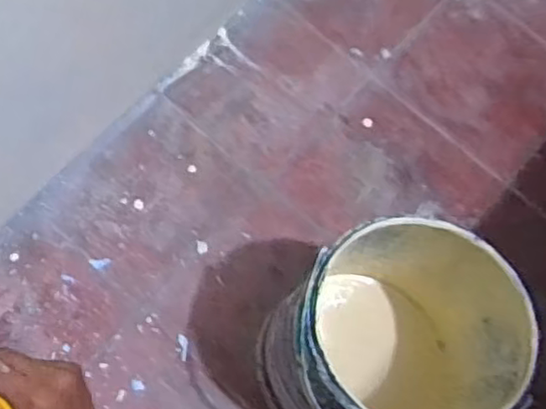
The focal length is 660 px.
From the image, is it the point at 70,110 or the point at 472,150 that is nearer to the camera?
the point at 70,110

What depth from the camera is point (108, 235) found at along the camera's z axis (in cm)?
68.8

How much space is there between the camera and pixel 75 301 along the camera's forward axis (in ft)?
2.14

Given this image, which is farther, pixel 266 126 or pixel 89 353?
pixel 266 126

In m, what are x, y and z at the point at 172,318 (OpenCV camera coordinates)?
(-0.105, 0.118, 0.672)

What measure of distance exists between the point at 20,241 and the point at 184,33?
29.7 cm

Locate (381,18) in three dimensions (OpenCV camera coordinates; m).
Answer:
(0.119, -0.217, 0.866)

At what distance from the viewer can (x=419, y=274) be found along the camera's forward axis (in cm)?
69.1

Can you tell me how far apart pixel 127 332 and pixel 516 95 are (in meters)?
0.54

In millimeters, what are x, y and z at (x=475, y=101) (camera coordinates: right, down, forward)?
(226, -114, 857)

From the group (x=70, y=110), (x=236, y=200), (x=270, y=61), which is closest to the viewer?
(x=70, y=110)

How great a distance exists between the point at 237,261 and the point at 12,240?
0.794 feet

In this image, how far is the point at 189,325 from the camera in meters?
0.68

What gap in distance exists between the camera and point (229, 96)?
0.79 m

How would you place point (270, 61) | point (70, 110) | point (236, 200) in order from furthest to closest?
point (270, 61) → point (236, 200) → point (70, 110)

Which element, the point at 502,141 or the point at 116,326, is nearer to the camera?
the point at 116,326

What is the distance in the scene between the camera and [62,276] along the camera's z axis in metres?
0.66

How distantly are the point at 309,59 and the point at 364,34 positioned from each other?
0.237 feet

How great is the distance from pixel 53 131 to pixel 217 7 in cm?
26.3

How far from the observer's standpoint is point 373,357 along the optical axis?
68.7cm

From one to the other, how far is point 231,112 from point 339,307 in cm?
25.3

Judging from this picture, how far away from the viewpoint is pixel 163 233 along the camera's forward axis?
70.4 cm

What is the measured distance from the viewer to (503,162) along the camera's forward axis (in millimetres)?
835
